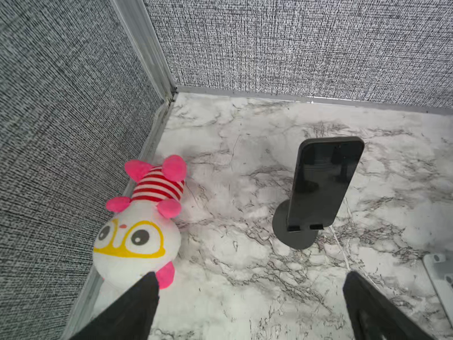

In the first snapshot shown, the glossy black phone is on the right.
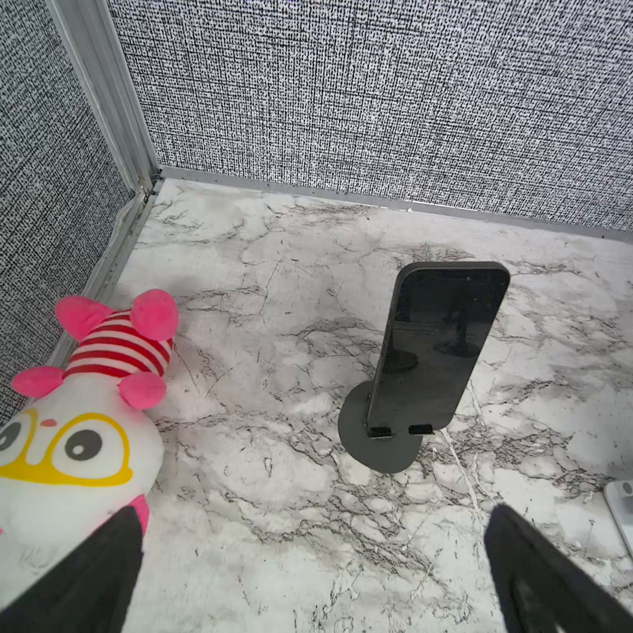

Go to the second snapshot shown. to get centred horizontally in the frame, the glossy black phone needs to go left.
